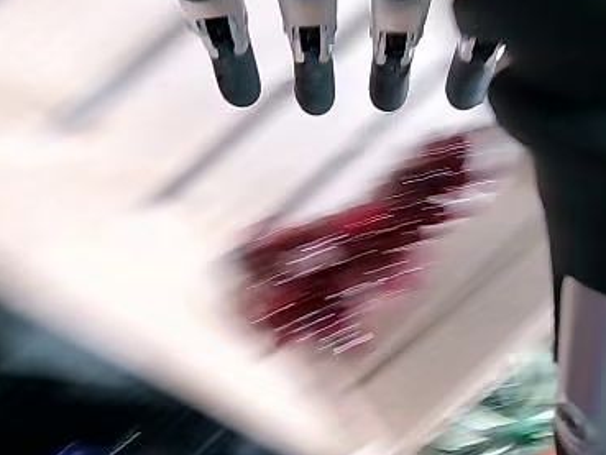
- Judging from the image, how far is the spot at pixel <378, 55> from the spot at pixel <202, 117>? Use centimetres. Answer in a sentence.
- Taking depth into account, the spot at pixel <378, 55> and the spot at pixel <202, 117> are 21.3cm apart.
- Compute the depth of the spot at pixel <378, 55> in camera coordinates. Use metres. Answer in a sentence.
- From the viewpoint of this photo, the spot at pixel <378, 55> is 0.160m away.
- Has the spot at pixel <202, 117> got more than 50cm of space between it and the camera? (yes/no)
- No.
